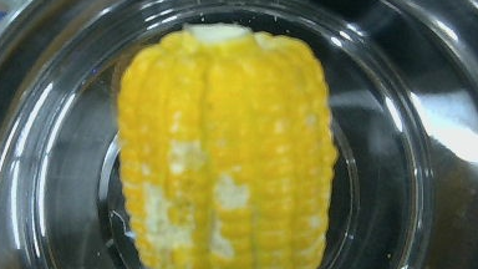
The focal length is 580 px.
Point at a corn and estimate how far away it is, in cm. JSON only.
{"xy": [229, 153], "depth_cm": 12.1}
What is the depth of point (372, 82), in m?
0.284
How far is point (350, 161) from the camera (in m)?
0.309
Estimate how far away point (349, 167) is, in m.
0.310
